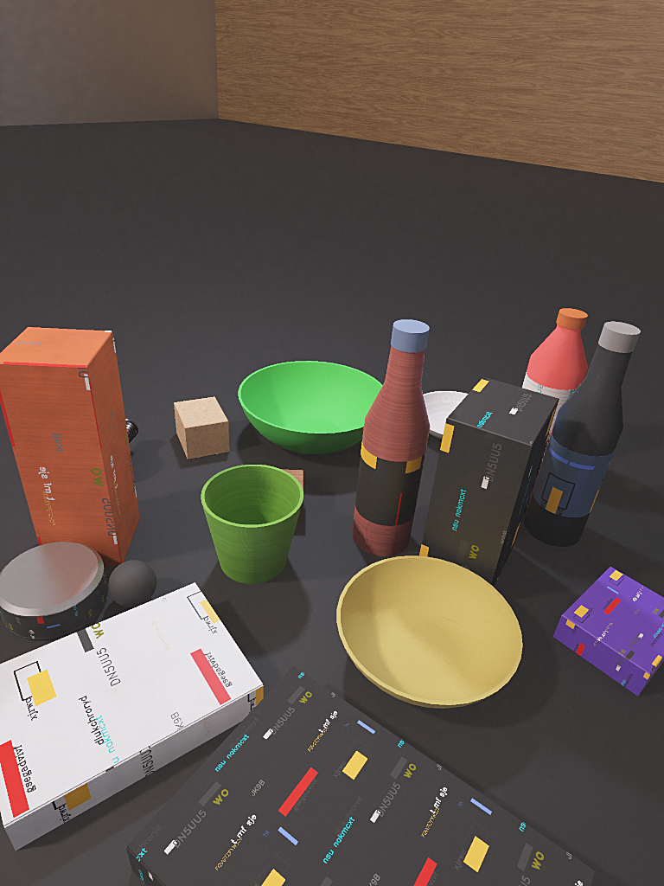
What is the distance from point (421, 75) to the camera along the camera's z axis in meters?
3.501

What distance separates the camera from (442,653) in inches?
19.29

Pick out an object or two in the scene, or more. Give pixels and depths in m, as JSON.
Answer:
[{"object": "bowl", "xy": [429, 632], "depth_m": 0.508}]

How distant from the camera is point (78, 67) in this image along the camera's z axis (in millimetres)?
3464

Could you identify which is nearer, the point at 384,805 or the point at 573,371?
the point at 384,805

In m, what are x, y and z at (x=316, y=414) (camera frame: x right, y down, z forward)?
(-0.022, -0.038, 0.804)

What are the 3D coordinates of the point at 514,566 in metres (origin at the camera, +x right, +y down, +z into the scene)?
(0.183, 0.123, 0.589)

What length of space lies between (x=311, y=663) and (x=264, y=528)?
11.6 cm

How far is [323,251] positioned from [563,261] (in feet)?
2.129

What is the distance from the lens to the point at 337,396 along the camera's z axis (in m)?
0.811

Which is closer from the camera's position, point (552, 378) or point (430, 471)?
point (552, 378)

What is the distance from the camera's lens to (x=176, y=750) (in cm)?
40.3

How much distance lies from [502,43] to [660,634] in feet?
11.899

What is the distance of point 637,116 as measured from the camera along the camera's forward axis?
2994 mm

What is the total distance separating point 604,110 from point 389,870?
363.9 cm

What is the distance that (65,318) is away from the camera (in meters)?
1.041

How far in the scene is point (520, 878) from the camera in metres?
0.334

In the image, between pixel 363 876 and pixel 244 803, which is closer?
pixel 363 876
